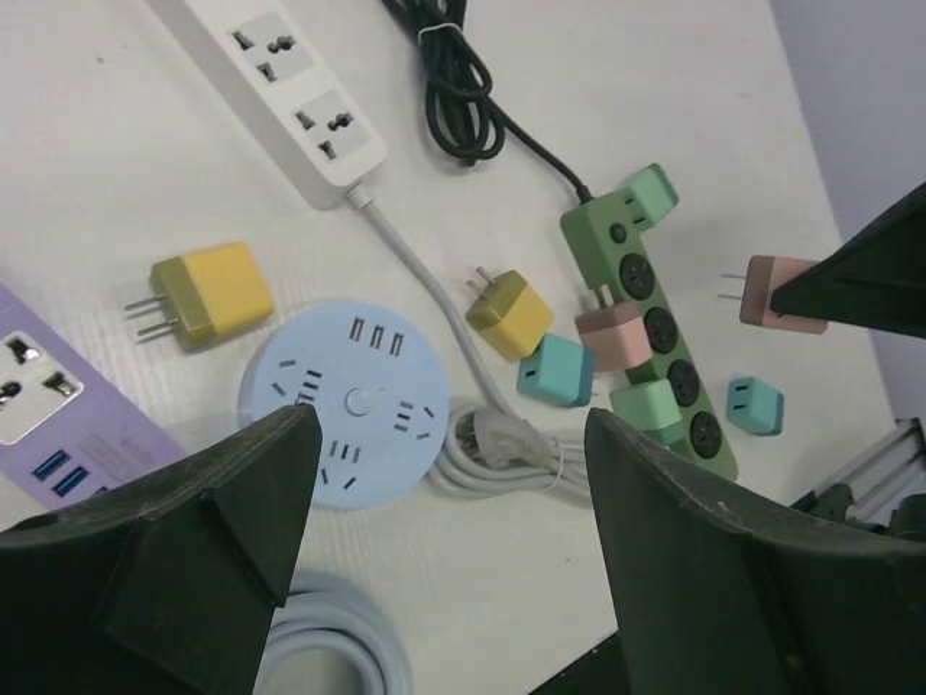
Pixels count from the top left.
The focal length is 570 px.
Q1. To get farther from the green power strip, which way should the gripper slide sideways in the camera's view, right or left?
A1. left

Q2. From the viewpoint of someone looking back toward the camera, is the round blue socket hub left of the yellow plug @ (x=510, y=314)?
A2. no

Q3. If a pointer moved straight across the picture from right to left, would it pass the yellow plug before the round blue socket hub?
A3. yes

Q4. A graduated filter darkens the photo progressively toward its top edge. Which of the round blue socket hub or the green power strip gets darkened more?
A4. the green power strip

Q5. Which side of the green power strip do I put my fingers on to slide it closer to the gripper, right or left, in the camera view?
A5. right

